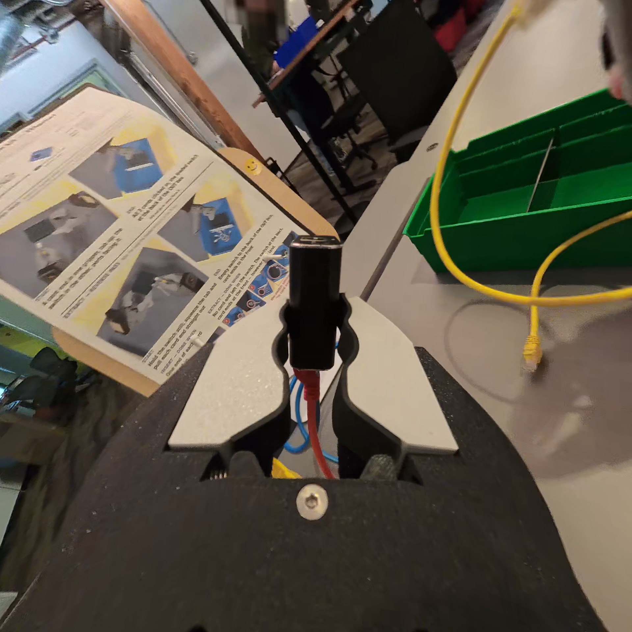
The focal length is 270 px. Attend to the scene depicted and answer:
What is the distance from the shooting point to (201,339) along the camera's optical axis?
1.086 feet

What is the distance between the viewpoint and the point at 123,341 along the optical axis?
299 mm

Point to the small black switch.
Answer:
(314,283)

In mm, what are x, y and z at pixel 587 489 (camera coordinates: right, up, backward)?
(221, -141, -216)

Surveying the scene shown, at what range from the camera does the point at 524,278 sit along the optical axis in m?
0.35

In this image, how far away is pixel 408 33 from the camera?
1161mm

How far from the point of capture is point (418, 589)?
0.131 ft

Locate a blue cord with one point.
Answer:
(297, 409)

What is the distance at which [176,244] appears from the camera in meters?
0.33

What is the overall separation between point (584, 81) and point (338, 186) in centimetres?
270.1

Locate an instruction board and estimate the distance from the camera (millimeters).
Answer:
(137, 239), 316 millimeters

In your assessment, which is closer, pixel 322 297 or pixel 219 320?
pixel 322 297

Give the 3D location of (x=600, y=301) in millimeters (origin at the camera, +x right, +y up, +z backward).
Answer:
(217, 11, -202)

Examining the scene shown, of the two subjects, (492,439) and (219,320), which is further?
(219,320)

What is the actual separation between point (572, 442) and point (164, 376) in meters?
0.42

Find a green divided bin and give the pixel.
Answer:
[547, 205]

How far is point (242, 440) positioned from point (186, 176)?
0.38m

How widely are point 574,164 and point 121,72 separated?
4512 mm

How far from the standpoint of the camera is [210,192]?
1.162 feet

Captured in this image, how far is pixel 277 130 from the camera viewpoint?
4990 millimetres

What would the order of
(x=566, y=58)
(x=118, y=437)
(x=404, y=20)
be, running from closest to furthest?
(x=118, y=437), (x=566, y=58), (x=404, y=20)
